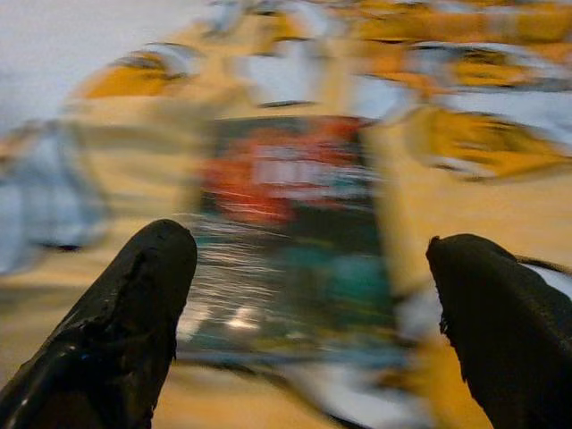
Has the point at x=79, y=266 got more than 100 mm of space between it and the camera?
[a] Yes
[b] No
a
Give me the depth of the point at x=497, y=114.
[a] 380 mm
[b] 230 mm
a
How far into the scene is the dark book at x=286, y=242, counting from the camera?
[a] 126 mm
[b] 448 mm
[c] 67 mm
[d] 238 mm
d
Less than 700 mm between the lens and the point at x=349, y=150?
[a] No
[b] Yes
b
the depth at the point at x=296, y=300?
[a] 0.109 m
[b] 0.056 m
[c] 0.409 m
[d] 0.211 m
d
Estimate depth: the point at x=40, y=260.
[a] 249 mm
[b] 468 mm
a
